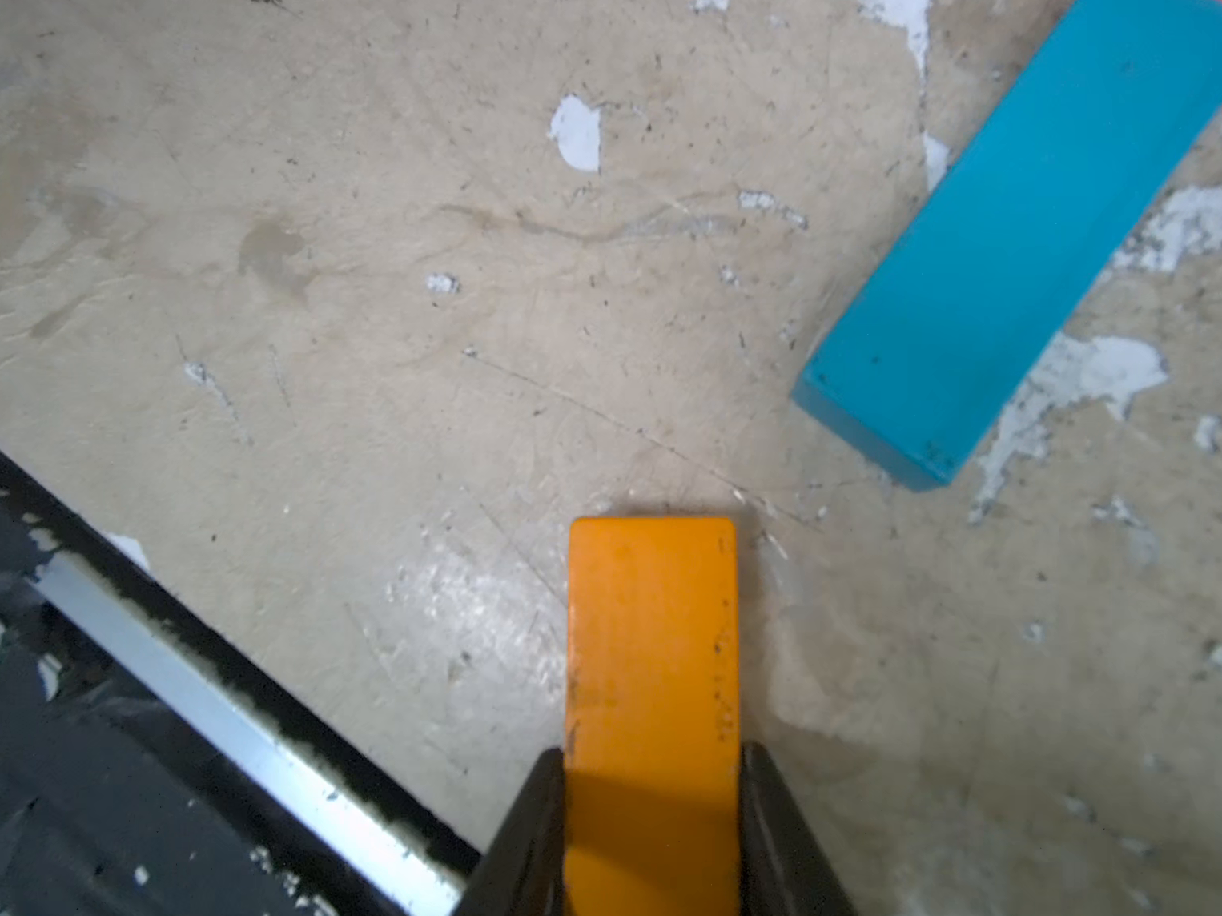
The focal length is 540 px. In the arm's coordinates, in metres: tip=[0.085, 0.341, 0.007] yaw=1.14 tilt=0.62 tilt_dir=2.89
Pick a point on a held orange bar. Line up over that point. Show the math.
Held orange bar: at (653, 641)
Going straight down, the gripper lands at: (649, 780)
Error right in the picture: about 0.002 m
Error up in the picture: about 0.023 m
Picture right, in the arm's axes = (cos(yaw), sin(yaw)) = (cos(1.14), sin(1.14)) = (0.418, 0.909)
Picture up, in the arm's axes = (-sin(yaw), cos(yaw)) = (-0.909, 0.418)
Move = error right * picture right + error up * picture up = 0.002 * (0.418, 0.909) + 0.023 * (-0.909, 0.418) = (-0.020, 0.011) m
Target = tip + move = (0.085, 0.341) + (-0.020, 0.011) = (0.065, 0.352) m
Distance to move = sqrt((-0.020)^2 + 0.011^2) = 0.023 m
Lined up before the move (within 0.02 m)? 0.023 >= 0.02, so no
